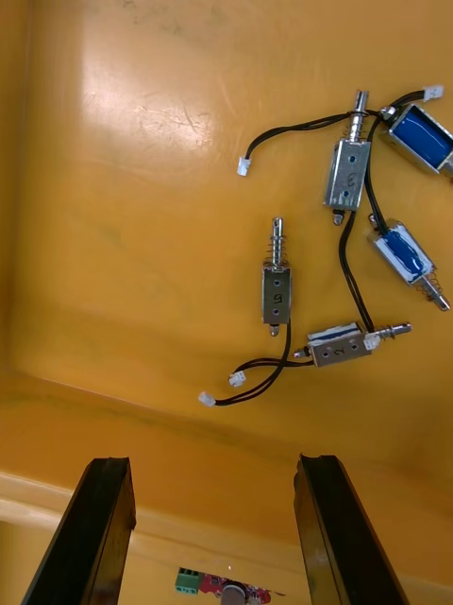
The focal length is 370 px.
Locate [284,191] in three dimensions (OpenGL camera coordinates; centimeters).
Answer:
(3.3, 5.1, -18.4)

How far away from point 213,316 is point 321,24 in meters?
0.15

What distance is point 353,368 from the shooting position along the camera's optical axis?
210 millimetres

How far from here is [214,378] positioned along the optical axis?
0.22 m

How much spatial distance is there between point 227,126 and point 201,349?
11.9 cm

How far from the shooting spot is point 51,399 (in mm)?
216

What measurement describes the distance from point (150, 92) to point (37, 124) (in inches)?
2.35

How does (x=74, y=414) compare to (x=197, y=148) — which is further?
(x=74, y=414)

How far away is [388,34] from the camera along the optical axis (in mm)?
161

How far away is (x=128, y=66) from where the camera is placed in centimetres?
17.2

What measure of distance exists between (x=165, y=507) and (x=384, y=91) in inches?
8.53

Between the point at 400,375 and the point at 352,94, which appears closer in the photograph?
the point at 352,94

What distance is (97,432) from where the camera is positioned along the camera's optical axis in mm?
202

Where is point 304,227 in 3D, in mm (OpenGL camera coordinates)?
(44, 34, -189)

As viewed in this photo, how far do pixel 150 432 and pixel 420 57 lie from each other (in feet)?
0.76

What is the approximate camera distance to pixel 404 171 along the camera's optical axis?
17.7 cm

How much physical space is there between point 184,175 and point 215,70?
0.161ft

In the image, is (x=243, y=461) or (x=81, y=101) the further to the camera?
(x=243, y=461)

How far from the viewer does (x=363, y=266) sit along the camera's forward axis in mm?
192

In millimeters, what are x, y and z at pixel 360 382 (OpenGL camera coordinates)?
(82, -51, -212)

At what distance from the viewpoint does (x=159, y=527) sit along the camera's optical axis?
0.561ft
